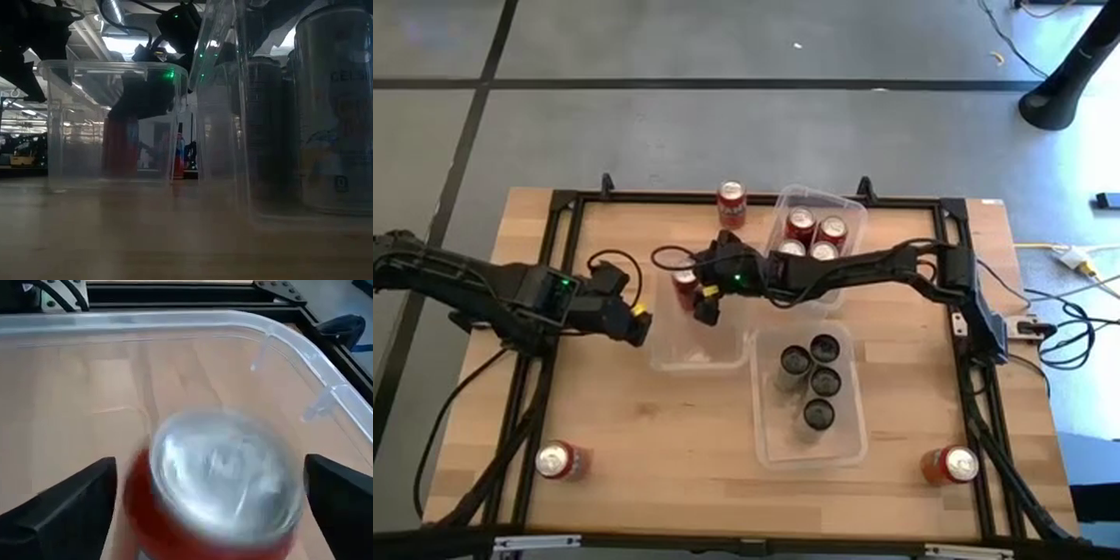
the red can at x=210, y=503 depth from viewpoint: 8 cm.
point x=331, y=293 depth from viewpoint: 224 cm.
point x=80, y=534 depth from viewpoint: 8 cm.
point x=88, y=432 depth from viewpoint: 24 cm.
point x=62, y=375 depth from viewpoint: 27 cm.
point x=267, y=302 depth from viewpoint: 43 cm.
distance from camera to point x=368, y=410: 30 cm.
